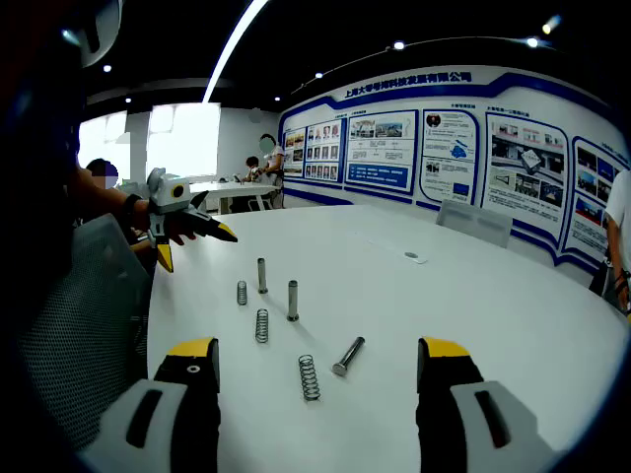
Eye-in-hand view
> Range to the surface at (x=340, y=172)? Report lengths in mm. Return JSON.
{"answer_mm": 3163}
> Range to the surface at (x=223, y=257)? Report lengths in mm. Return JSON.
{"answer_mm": 435}
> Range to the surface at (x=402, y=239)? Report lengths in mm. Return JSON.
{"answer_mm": 663}
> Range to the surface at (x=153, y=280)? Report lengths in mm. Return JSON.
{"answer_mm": 305}
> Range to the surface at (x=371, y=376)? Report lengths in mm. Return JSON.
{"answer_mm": 184}
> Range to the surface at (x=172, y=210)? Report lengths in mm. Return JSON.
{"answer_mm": 280}
